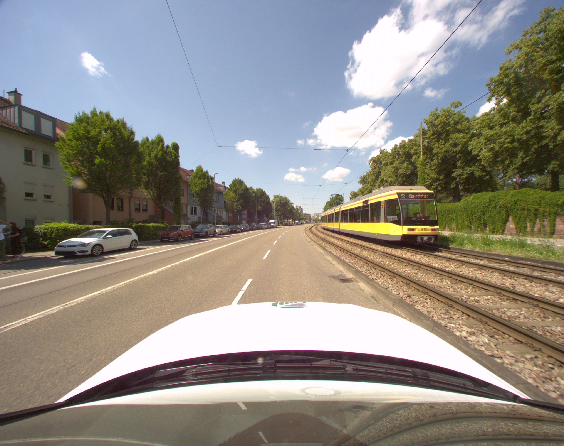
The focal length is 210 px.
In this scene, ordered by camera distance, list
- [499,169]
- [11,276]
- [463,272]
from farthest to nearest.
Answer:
[499,169]
[11,276]
[463,272]

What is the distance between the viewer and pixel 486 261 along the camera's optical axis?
7758mm

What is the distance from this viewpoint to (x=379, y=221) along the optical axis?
12.7 m

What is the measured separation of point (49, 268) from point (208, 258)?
5881 mm

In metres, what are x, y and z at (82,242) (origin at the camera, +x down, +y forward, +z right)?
(1.07, 10.86, -10.46)

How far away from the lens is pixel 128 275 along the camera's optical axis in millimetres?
6407

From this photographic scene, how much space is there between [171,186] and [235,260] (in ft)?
64.2

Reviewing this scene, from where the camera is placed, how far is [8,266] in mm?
8833

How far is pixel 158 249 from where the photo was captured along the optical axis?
1335 centimetres

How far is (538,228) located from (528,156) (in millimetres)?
5912

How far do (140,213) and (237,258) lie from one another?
25071mm

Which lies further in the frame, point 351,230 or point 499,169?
point 499,169

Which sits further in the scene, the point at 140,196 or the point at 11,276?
the point at 140,196

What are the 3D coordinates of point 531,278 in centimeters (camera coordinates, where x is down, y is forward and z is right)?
(139, 520, 604)

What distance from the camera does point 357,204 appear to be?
16938 mm

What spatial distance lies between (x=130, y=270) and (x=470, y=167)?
31.9 metres

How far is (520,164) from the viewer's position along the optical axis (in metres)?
18.7

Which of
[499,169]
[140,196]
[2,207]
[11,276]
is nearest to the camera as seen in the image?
[11,276]

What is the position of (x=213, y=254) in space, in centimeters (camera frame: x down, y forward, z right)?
(155, 1018, -349)

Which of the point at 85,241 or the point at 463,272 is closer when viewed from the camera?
the point at 463,272

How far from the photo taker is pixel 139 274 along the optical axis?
21.2 ft

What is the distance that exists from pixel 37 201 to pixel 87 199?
3.88 metres

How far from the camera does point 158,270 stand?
6.92 m
